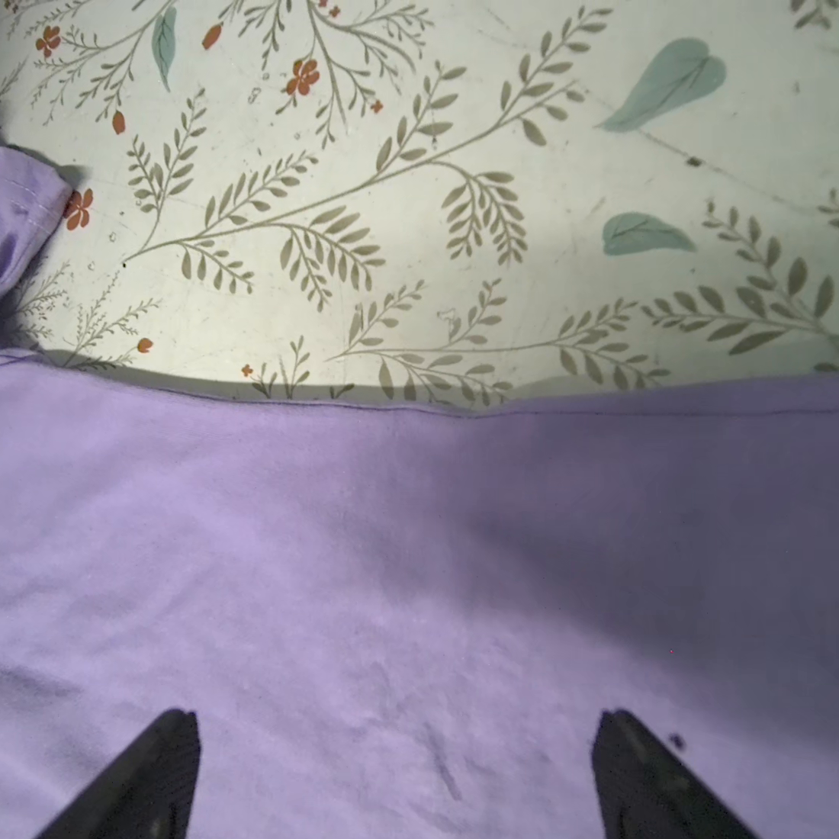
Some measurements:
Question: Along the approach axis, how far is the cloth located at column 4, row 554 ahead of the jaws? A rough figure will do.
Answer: 11 centimeters

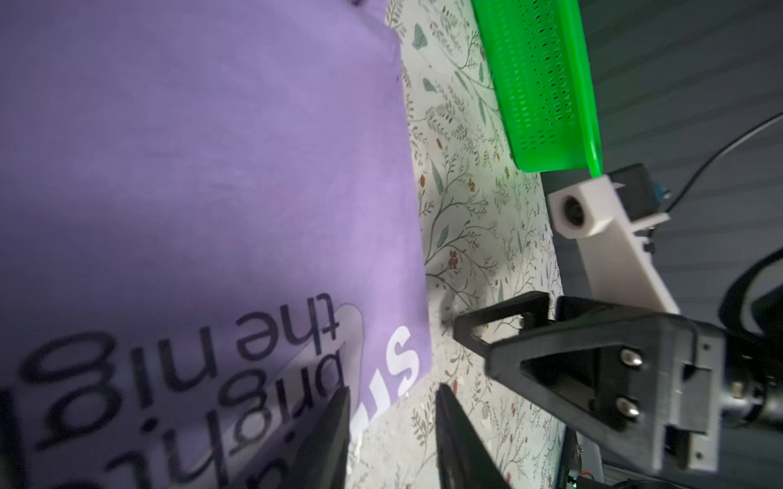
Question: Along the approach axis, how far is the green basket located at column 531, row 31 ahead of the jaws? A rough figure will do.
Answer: 33 centimeters

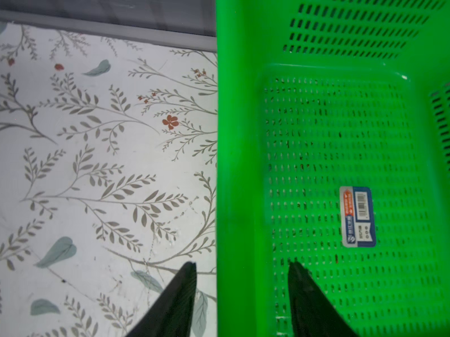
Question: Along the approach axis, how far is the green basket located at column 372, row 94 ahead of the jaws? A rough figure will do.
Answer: 16 centimeters

